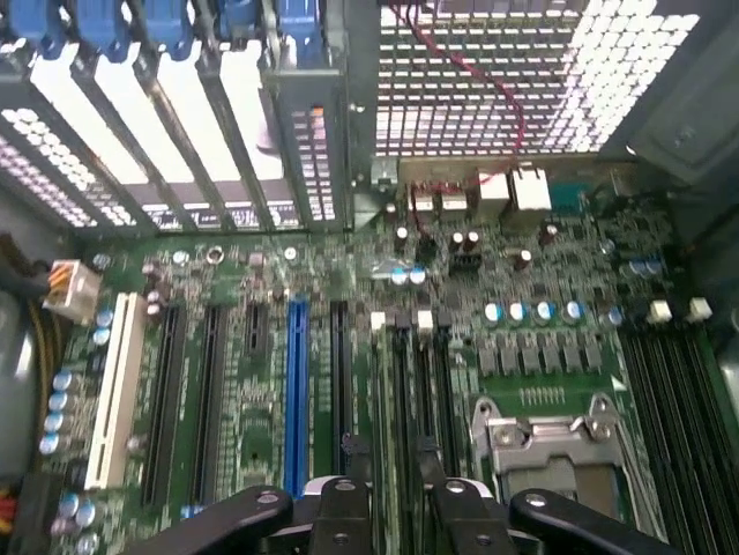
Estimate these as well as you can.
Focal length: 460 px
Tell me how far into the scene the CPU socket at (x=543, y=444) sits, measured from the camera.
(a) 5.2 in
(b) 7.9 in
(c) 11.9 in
b
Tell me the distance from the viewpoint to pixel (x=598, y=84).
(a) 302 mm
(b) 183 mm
b
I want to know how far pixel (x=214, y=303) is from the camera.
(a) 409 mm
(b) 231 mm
b
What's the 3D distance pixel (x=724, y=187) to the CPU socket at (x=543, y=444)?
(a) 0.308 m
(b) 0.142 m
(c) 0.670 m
b
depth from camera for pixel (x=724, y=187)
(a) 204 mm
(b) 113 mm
a
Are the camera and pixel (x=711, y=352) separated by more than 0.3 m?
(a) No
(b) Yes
a
